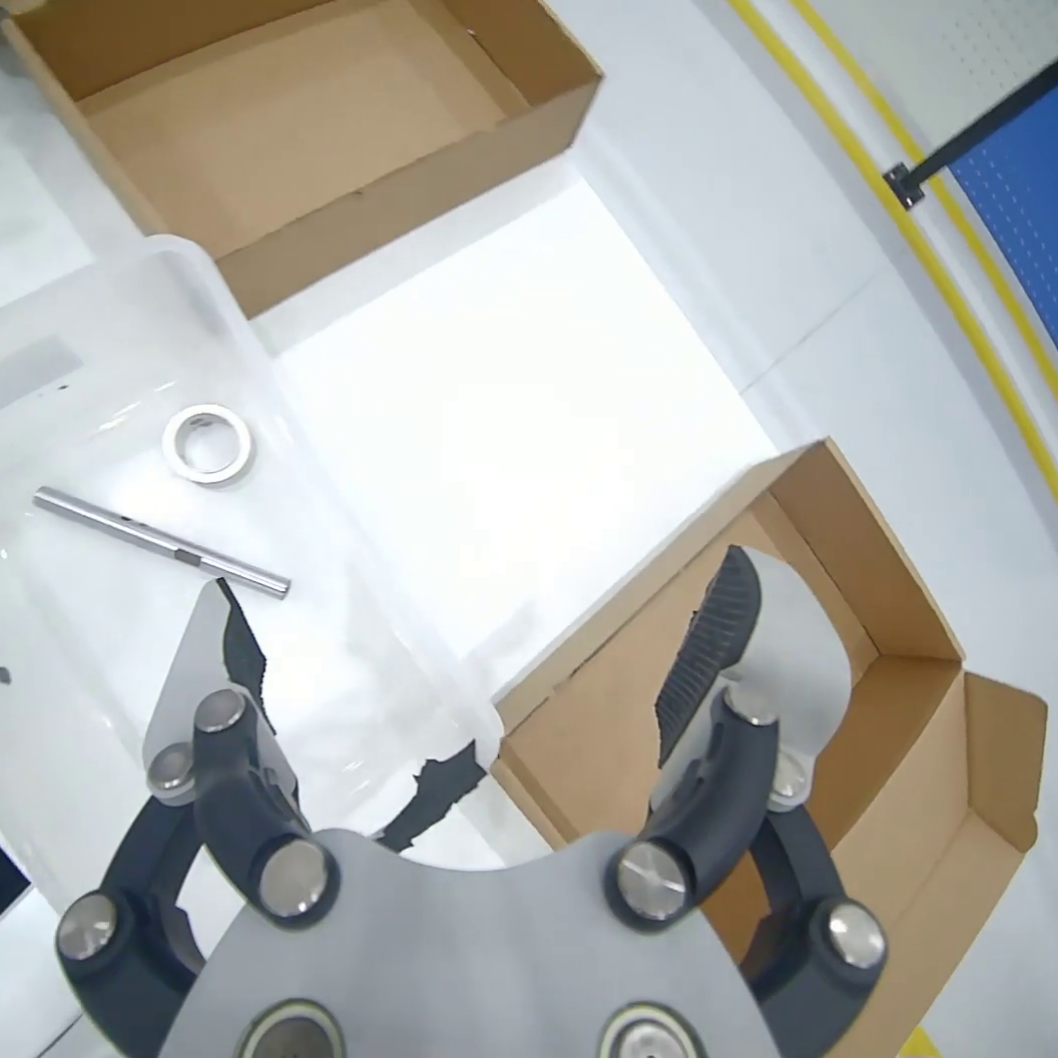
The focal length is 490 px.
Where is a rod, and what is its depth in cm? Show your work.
Location: (162, 542)
Endpoints: (35, 494), (288, 591)
Span in pixels = sqrt((288 - 35)^2 + (591 - 494)^2) = 271 px
True span ≈ 15.4 cm
Depth = focal length * true span / span in pixels = 490 * 15.4 / 271 = 27.8 cm
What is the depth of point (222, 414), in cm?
29.8
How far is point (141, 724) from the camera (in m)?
0.27
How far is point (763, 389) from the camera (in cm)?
115.1
